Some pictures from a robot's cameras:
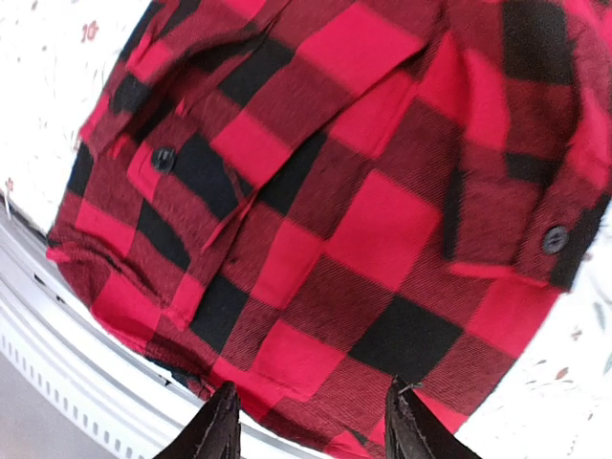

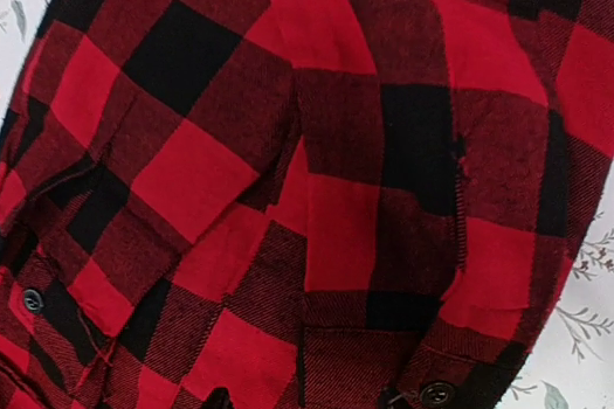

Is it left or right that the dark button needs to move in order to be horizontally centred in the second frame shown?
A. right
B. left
B. left

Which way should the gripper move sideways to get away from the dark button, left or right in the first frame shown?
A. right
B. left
B. left

